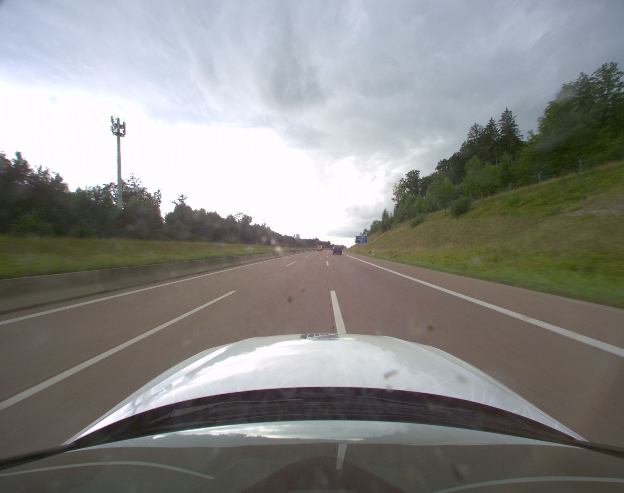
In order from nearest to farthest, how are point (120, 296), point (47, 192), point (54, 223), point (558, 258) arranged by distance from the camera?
1. point (120, 296)
2. point (558, 258)
3. point (47, 192)
4. point (54, 223)

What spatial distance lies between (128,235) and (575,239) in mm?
71792

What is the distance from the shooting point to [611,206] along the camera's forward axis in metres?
14.6

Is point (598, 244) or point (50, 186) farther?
point (50, 186)

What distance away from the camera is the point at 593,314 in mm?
5017

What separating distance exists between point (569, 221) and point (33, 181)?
6510 centimetres

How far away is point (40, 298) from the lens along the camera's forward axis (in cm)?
648

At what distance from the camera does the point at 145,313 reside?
18.2 feet

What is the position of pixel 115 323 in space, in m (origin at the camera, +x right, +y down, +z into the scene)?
(-4.11, 1.59, 4.77)

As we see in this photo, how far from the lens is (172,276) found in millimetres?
12076

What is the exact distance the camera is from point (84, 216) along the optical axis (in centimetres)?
4513

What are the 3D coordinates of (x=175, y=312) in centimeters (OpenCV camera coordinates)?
(-334, 158, 553)

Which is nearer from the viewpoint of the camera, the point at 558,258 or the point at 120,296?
the point at 120,296

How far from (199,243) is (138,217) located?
16506mm

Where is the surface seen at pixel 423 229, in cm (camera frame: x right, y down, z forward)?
(2070, -309, 4528)

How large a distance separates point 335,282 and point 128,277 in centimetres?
851

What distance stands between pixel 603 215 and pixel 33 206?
65.6m

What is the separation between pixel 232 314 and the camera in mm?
5230

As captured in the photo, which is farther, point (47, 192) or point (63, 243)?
point (47, 192)

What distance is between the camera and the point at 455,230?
3065cm

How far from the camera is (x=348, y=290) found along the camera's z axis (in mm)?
8050

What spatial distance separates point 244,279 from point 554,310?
10.8 metres

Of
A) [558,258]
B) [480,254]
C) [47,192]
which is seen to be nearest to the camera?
[558,258]
